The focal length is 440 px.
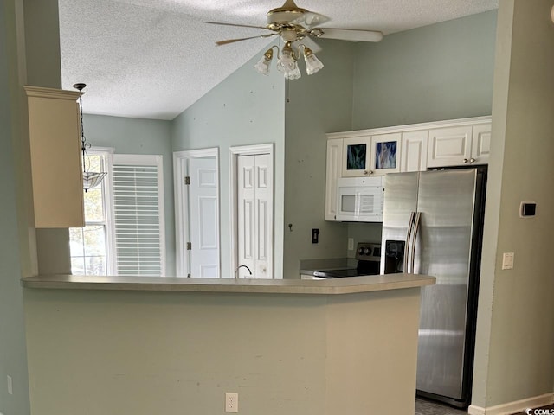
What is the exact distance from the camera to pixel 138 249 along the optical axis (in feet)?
17.8

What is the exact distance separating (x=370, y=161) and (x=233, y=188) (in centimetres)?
151

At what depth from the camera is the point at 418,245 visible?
11.2 feet

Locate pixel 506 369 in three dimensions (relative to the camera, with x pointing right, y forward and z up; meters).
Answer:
(1.64, 3.13, -1.16)

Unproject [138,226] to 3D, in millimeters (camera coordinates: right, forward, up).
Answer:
(-1723, 5449, -231)

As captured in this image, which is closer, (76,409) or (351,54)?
(76,409)

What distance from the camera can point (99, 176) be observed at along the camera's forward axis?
4355mm

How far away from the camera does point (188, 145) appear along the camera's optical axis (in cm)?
541

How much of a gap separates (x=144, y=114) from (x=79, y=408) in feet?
12.2

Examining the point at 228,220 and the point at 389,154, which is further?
the point at 228,220

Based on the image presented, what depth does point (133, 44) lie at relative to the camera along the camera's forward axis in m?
3.89

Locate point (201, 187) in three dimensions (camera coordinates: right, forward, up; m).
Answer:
(-0.94, 5.47, 0.25)

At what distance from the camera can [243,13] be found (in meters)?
3.64

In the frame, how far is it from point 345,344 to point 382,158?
216 centimetres

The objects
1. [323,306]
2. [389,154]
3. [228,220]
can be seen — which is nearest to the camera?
[323,306]

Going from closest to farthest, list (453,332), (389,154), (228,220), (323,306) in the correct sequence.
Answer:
1. (323,306)
2. (453,332)
3. (389,154)
4. (228,220)

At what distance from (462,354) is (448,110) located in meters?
2.09

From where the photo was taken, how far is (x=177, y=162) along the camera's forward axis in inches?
220

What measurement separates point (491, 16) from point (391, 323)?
277 cm

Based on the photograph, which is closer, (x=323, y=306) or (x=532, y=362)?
(x=323, y=306)

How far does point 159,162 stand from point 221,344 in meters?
3.69

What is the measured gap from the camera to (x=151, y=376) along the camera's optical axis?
238 cm

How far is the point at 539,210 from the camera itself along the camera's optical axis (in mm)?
3164
